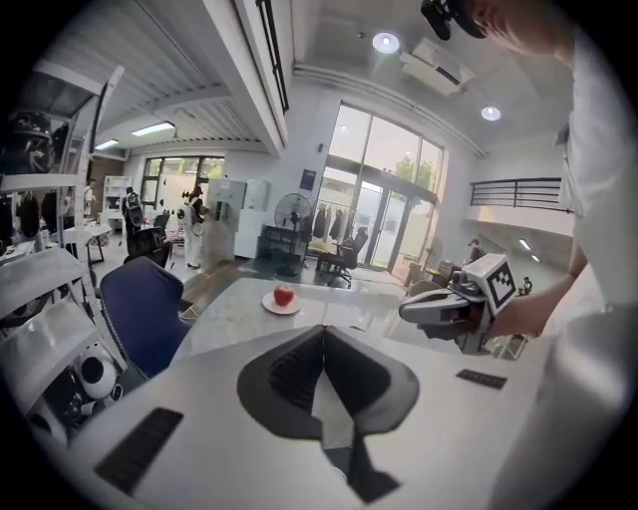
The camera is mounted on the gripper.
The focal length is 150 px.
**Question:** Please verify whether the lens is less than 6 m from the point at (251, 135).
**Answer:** yes

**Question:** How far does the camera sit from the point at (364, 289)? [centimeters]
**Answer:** approximately 296.6 cm

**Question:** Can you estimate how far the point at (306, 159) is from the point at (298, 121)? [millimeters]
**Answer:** approximately 1106 mm

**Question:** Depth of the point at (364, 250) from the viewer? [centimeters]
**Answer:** approximately 424.5 cm

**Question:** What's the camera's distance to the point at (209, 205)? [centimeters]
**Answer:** approximately 280.2 cm

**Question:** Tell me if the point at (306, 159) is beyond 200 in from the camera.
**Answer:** no

